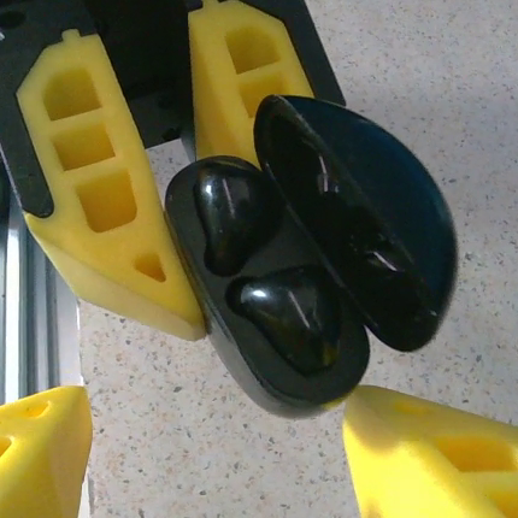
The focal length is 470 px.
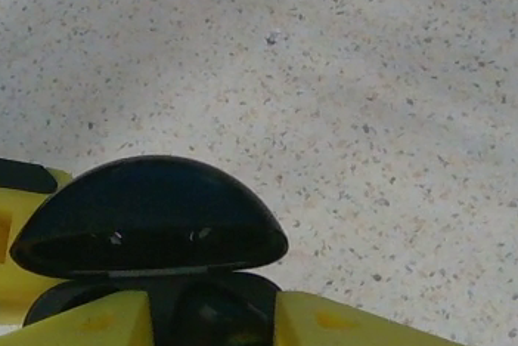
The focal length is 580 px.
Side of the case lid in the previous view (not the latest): right.
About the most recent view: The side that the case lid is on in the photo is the left.
